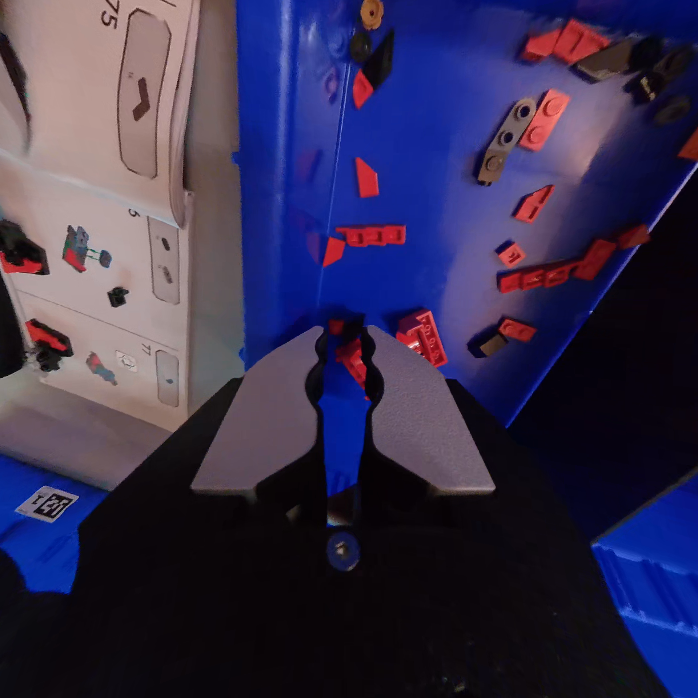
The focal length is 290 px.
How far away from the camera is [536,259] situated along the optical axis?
0.130 metres

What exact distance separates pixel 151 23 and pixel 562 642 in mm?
205

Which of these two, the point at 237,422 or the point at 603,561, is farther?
the point at 603,561

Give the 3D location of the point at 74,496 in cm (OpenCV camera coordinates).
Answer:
(-30.3, 16.3, 32.4)

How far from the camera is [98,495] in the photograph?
333mm

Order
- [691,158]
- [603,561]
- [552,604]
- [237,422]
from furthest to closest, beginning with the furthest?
[603,561] > [691,158] > [237,422] > [552,604]

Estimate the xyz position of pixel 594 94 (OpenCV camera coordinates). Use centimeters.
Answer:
(8.4, -8.8, 10.1)

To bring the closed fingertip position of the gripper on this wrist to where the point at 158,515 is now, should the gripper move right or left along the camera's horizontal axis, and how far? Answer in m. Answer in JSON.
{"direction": "left", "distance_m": 0.036}

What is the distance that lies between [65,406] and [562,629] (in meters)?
0.359

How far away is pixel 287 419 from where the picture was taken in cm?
8.0

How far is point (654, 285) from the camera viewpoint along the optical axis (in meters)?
0.108

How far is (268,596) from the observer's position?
0.045 m

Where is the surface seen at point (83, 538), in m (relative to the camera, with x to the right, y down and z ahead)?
(-0.073, 0.052, 0.080)

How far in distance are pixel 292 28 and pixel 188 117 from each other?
8.4 centimetres

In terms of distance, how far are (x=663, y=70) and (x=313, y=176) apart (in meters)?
0.117

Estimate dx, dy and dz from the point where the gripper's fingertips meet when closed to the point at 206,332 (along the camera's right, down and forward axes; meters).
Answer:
(-0.091, -0.001, 0.047)

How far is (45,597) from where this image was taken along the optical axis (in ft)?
0.734

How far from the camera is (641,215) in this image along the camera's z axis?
115 millimetres

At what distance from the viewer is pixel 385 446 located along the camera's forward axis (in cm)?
7.2

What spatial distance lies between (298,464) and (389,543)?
2.7cm

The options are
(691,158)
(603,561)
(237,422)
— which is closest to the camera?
(237,422)

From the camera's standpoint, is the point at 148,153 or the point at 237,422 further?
the point at 148,153

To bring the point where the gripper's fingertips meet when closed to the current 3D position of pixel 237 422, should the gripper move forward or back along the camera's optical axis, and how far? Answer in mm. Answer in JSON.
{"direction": "back", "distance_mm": 65}

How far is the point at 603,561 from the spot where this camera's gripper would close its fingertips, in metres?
0.170

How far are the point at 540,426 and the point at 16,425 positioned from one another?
458 millimetres

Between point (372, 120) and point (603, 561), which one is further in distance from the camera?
point (603, 561)

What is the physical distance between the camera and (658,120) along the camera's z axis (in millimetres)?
99
